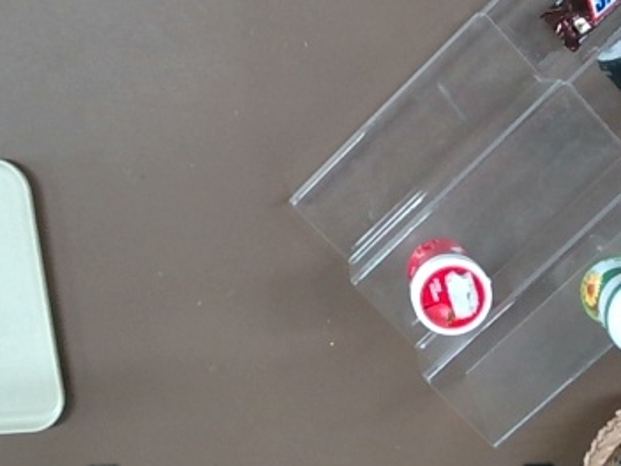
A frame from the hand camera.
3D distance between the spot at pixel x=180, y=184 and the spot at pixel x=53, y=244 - 13 centimeters
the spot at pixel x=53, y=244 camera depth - 65 centimeters
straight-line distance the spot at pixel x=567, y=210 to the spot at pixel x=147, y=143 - 37 centimeters
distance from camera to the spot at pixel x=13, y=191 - 64 centimeters
